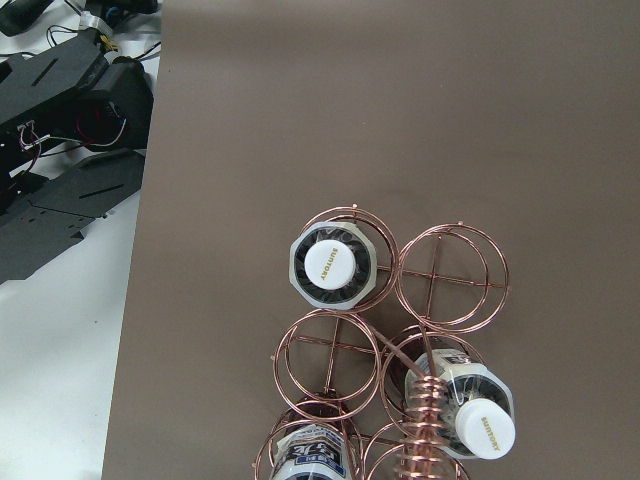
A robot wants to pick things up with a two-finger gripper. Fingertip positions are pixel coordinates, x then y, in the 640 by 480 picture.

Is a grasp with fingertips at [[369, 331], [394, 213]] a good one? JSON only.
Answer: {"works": false, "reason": "slips"}

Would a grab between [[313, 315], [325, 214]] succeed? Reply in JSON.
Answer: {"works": true}

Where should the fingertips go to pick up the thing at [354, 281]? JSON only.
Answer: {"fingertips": [[310, 320], [356, 208]]}

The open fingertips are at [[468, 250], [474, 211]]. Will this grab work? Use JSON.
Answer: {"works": true}

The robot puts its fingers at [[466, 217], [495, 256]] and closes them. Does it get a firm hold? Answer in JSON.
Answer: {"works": false, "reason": "slips"}

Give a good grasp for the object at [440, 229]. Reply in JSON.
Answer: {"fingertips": [[463, 241], [469, 215]]}

